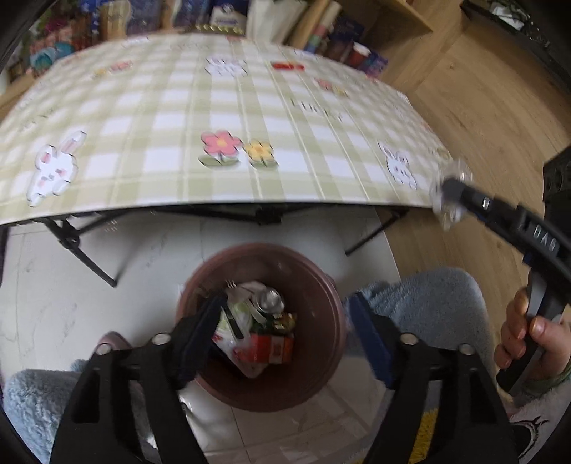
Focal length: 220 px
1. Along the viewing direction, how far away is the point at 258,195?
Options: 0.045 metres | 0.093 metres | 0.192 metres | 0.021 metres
0.192 metres
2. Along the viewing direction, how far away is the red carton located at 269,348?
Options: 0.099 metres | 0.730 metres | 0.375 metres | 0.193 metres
0.375 metres
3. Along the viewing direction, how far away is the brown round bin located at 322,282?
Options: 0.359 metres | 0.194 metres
0.359 metres
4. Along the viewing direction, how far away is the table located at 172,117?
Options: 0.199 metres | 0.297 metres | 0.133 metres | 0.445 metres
0.199 metres
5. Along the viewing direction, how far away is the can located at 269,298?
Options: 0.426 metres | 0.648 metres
0.426 metres
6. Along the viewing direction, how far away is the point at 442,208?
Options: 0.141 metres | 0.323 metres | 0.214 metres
0.141 metres
